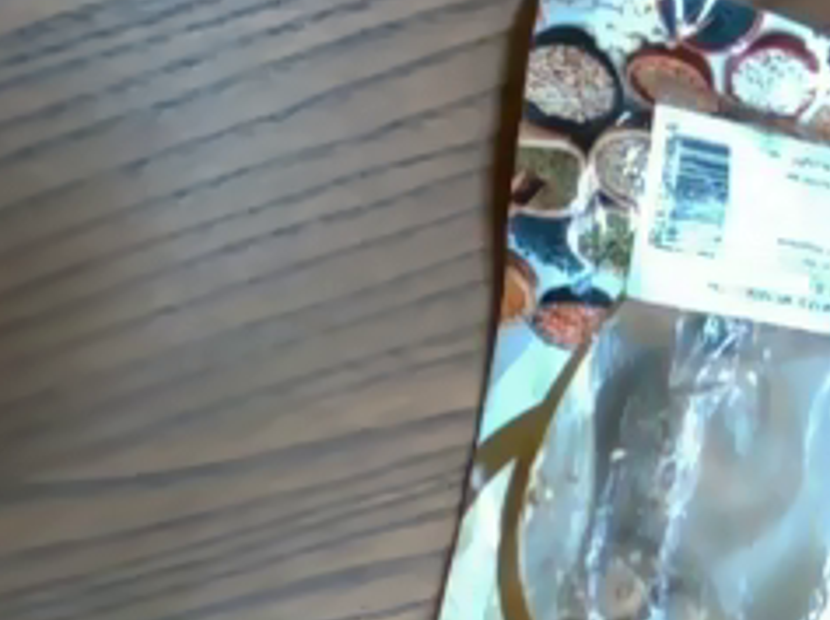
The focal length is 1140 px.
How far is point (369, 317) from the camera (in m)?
0.245
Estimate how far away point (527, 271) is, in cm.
24.7
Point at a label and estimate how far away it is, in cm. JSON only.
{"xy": [747, 211], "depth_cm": 24.6}
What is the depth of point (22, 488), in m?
0.233
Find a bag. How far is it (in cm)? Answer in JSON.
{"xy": [747, 485], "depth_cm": 26.2}
